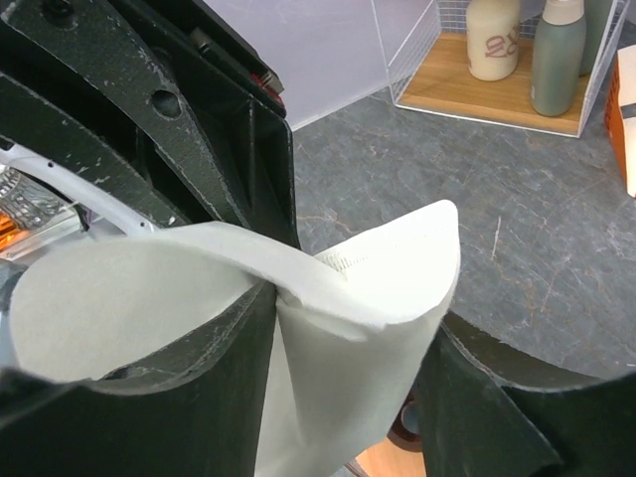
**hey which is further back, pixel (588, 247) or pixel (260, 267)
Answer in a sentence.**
Pixel (588, 247) is deeper.

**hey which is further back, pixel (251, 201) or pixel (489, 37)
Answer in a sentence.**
Pixel (489, 37) is deeper.

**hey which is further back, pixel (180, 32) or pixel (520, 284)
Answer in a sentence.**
Pixel (520, 284) is deeper.

